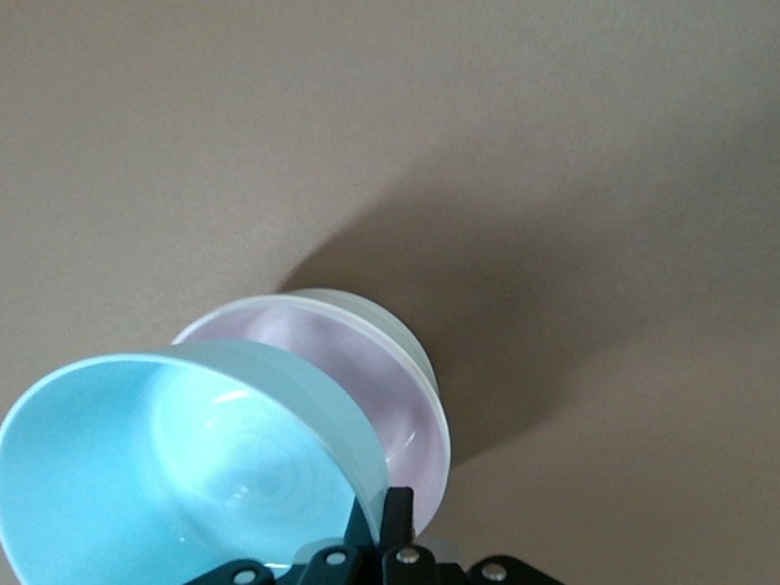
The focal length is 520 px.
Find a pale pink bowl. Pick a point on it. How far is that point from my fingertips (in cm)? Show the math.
Where the fingertips would meet: at (385, 515), depth ≈ 16.4 cm
Pale pink bowl: at (390, 391), depth ≈ 22.4 cm
Forward = object depth - fingertip depth = 22.4 - 16.4 = 6.0 cm
Right of the fingertips ≈ -0.2 cm
Down from the fingertips ≈ -3.1 cm
Distance = sqrt(forward^2 + right^2 + down^2) = sqrt(6.0^2 + (-0.2)^2 + (-3.1)^2) = 6.8 cm
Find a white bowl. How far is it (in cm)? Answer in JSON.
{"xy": [371, 308], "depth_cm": 22.2}
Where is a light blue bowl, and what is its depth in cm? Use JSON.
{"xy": [174, 471], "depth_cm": 18.0}
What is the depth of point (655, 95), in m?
0.181
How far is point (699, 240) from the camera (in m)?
0.195
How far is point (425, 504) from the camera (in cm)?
22.0
